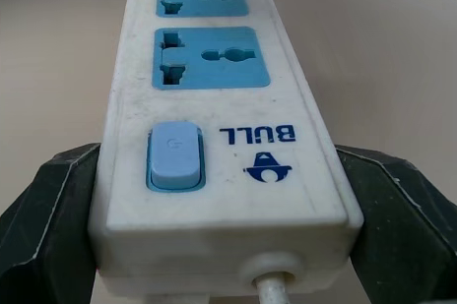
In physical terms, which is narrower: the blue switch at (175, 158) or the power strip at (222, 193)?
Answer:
the blue switch
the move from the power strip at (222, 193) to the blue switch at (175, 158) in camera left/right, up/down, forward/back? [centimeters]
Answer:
left by 0.9 cm, then up by 0.7 cm, then forward by 0.3 cm
